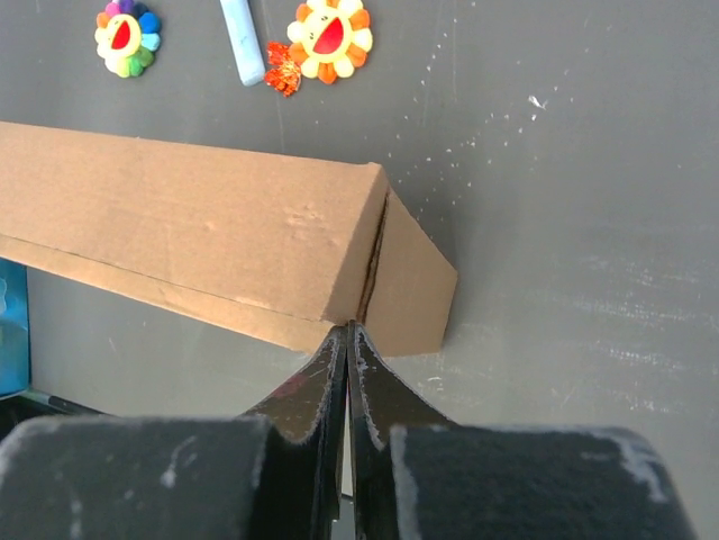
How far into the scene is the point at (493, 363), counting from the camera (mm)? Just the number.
310
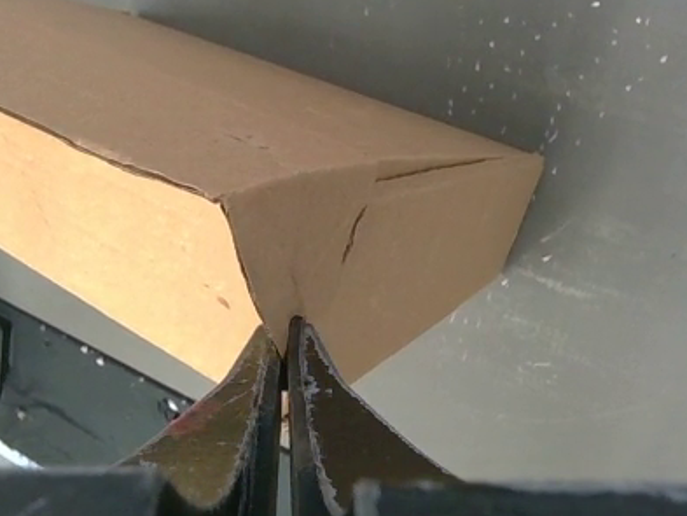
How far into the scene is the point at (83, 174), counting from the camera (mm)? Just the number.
182
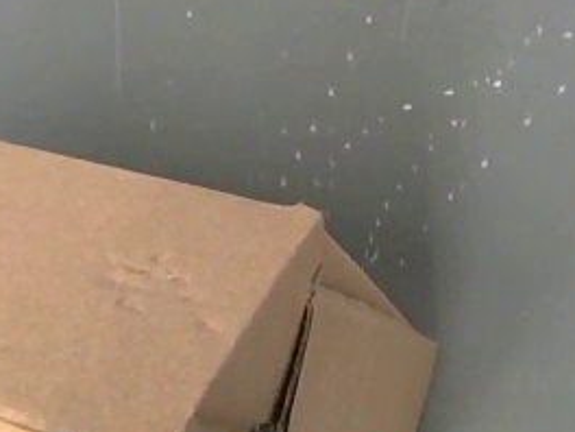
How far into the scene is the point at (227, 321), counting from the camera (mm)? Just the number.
137
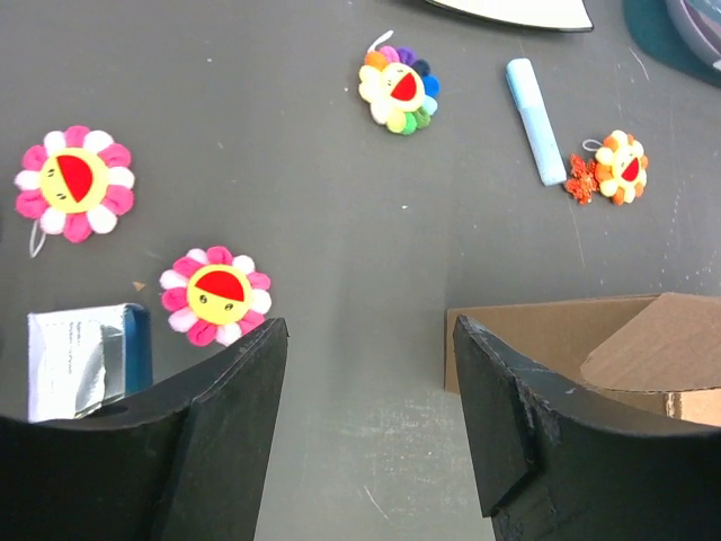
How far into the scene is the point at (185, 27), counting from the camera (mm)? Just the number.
324
